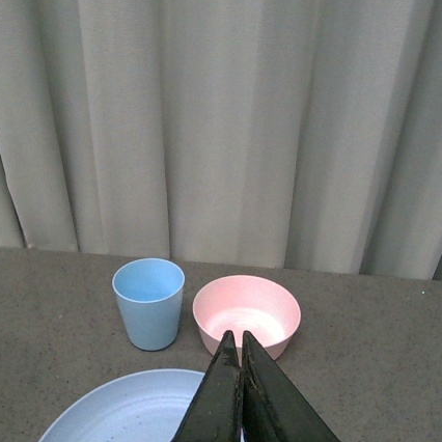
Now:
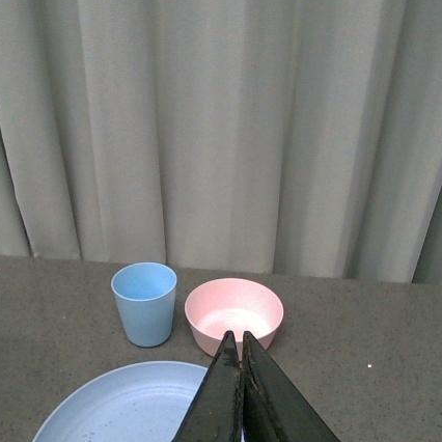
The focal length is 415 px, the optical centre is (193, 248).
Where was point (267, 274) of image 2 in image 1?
[278, 269]
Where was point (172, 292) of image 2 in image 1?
[179, 291]
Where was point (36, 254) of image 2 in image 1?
[30, 245]
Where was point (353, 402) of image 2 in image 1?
[377, 414]
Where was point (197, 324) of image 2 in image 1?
[205, 325]
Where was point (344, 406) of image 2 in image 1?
[368, 419]
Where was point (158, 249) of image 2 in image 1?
[161, 241]
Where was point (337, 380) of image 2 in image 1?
[359, 389]
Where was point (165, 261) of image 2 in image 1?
[169, 255]
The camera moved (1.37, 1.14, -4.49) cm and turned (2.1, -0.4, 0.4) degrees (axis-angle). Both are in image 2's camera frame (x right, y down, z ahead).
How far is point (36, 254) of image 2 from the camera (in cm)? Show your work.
Same point in image 1: (30, 245)
Lens distortion: small
With the camera's turn undone = (30, 245) rotated by (-2.1, 0.4, -0.4) degrees = (33, 261)
Shift in y = 261 − 254 = 7 px, too small to triangulate
Depth ≈ 69.2 cm
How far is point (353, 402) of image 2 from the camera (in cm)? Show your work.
Same point in image 1: (377, 414)
Lens distortion: small
With the camera's turn undone = (377, 414) rotated by (-2.1, 0.4, -0.4) degrees = (385, 431)
Shift in x = 385 − 353 = 32 px
Pixels from centre = 385 − 193 = 192 px
Depth = (focal length × move right − pixels from centre × move ahead) / shift = (415 × 1.37 − 192 × (-4.49)) / 32 = (568.55 − (-862.08)) / 32 = 1430.63 / 32 = 44.7 cm
